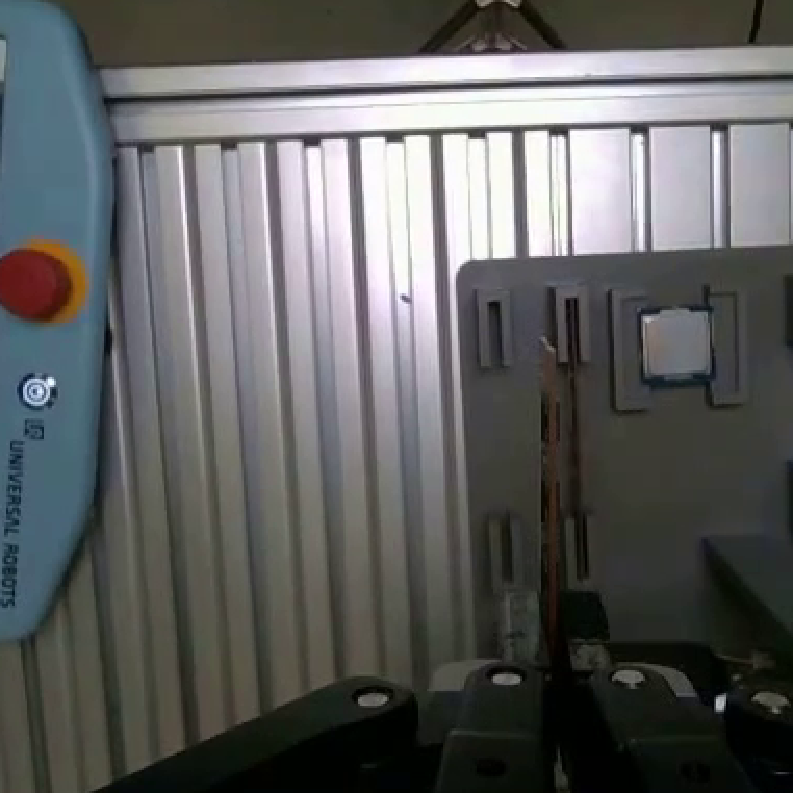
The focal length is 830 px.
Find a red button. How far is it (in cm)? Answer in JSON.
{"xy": [30, 282], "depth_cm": 34.5}
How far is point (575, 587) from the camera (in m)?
0.40
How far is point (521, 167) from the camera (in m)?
0.40
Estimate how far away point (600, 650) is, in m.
0.13
